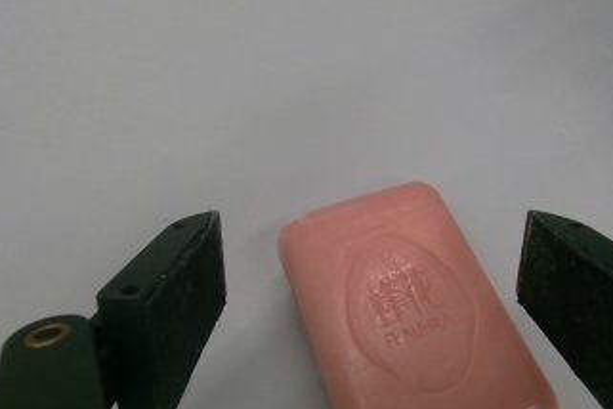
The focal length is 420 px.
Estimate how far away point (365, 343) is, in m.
0.104
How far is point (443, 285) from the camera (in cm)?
11.0
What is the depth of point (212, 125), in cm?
17.7
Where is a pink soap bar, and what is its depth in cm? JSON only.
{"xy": [430, 373], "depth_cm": 10.0}
